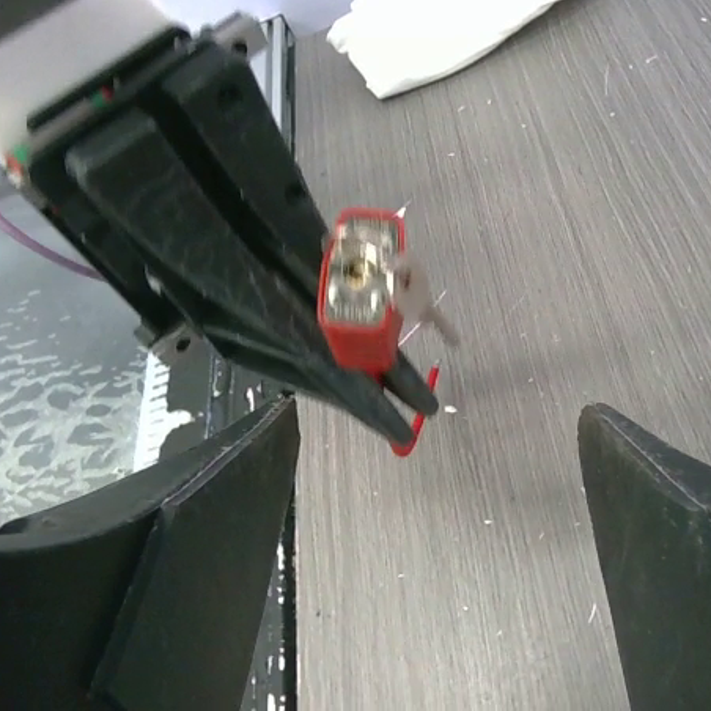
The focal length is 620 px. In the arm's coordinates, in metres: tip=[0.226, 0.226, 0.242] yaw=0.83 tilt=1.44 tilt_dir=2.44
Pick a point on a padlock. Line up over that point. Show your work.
Padlock: at (357, 316)
Where the gripper would land: (556, 590)
Offset right in the picture: about -0.016 m
Offset up in the picture: about 0.021 m
Picture right, in the arm's axes = (cos(yaw), sin(yaw)) = (cos(0.83), sin(0.83)) = (0.675, 0.738)
Picture up, in the arm's axes = (-sin(yaw), cos(yaw)) = (-0.738, 0.675)
Move = offset right * picture right + offset up * picture up = -0.016 * (0.675, 0.738) + 0.021 * (-0.738, 0.675) = (-0.026, 0.002) m
Target = tip + move = (0.226, 0.226) + (-0.026, 0.002) = (0.200, 0.228) m
Length of the move = sqrt((-0.026)^2 + 0.002^2) = 0.026 m
Lined up before moving (within 0.02 m)? 0.026 >= 0.02, so no
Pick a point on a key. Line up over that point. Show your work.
Key: at (414, 298)
Where the gripper would land: (556, 590)
Offset right in the picture: about -0.006 m
Offset up in the picture: about 0.033 m
Picture right, in the arm's axes = (cos(yaw), sin(yaw)) = (cos(0.83), sin(0.83)) = (0.675, 0.738)
Picture up, in the arm's axes = (-sin(yaw), cos(yaw)) = (-0.738, 0.675)
Move = offset right * picture right + offset up * picture up = -0.006 * (0.675, 0.738) + 0.033 * (-0.738, 0.675) = (-0.028, 0.018) m
Target = tip + move = (0.226, 0.226) + (-0.028, 0.018) = (0.198, 0.244) m
Length of the move = sqrt((-0.028)^2 + 0.018^2) = 0.033 m
Lined up before moving (within 0.02 m)? 0.033 >= 0.02, so no
